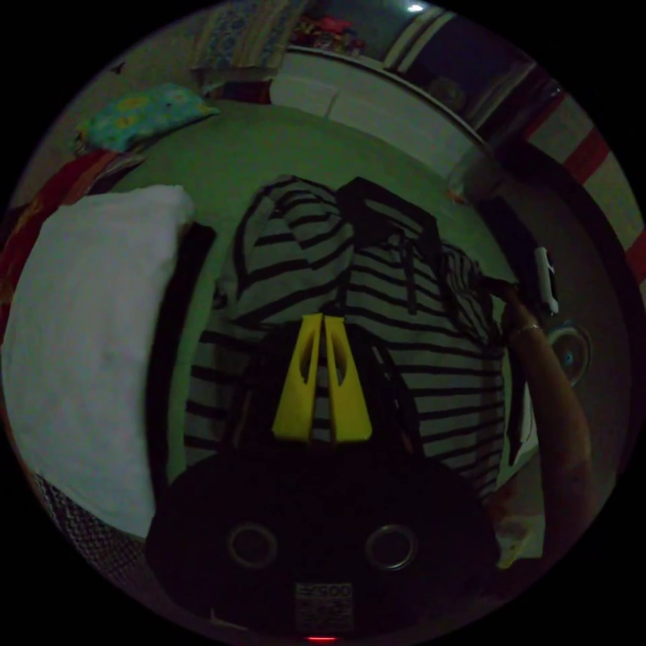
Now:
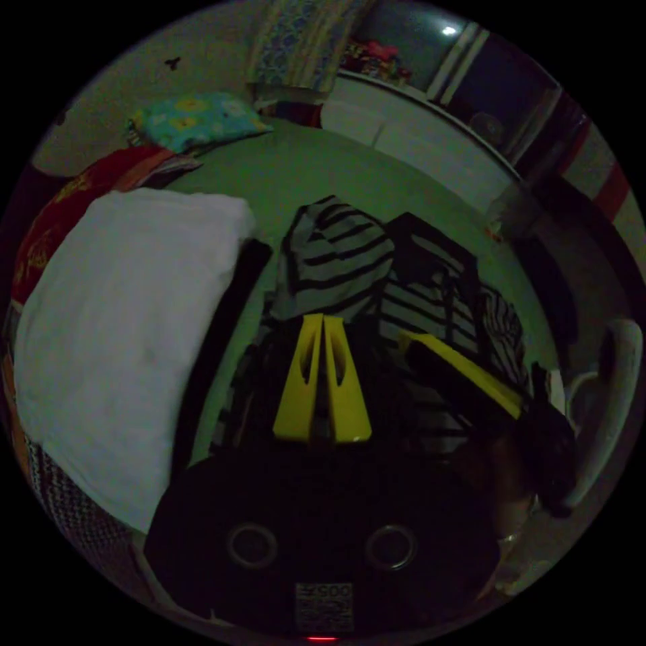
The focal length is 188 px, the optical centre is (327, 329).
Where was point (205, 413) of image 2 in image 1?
[171, 406]
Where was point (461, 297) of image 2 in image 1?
[423, 258]
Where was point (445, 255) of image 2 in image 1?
[402, 217]
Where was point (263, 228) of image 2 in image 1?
[211, 213]
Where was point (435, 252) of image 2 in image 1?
[390, 215]
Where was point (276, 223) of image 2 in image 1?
[221, 204]
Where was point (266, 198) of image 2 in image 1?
[210, 180]
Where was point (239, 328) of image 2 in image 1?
[190, 315]
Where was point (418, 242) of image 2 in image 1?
[372, 206]
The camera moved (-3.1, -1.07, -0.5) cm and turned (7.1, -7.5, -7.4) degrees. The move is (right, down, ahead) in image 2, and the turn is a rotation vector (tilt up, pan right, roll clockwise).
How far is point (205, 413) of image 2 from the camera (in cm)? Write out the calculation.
Same point in image 1: (171, 406)
Lens distortion: too large to triangulate
Depth ≈ 19.9 cm
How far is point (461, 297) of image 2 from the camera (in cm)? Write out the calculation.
Same point in image 1: (423, 258)
Lens distortion: too large to triangulate
Depth ≈ 38.1 cm
